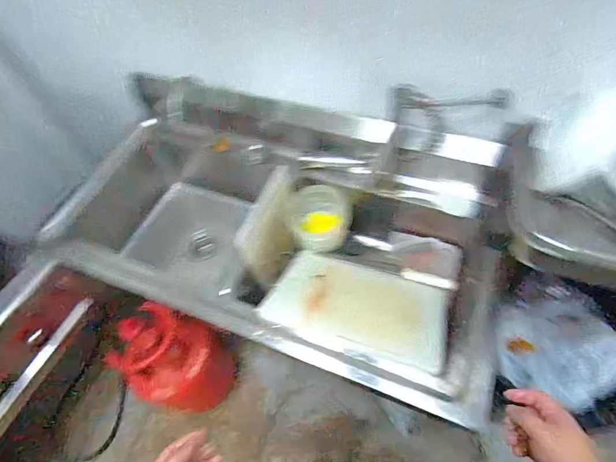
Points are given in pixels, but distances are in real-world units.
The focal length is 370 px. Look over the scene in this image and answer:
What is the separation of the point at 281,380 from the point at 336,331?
69.7 centimetres

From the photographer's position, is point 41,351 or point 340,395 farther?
point 340,395

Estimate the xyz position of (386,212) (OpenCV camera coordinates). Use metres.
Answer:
(0.239, -0.055, 1.116)

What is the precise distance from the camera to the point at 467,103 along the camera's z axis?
0.789m

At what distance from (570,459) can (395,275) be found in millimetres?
521

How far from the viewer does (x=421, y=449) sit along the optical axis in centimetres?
126.9

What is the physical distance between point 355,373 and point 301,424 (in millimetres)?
752

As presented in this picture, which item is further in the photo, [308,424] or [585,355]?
[308,424]

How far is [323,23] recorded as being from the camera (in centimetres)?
108.2

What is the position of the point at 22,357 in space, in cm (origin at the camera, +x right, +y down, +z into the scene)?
(-74.5, 33.1, 95.9)

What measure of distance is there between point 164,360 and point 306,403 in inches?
23.07

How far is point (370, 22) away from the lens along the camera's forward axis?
102.7 centimetres

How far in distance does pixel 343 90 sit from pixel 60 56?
1.039m

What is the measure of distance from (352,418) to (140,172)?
1.168 metres

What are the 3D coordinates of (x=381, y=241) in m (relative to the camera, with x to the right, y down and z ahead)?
(0.228, 0.033, 1.138)

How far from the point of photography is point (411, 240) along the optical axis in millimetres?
1080

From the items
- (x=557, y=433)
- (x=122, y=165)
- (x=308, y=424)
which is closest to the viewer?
(x=557, y=433)

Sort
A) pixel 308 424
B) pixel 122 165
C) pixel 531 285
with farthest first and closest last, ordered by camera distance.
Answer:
pixel 308 424, pixel 122 165, pixel 531 285

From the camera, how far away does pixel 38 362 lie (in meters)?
0.993

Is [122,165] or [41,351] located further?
[122,165]

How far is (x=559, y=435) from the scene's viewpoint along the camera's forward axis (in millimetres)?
456

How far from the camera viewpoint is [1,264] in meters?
0.927

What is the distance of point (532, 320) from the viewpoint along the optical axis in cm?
102.5
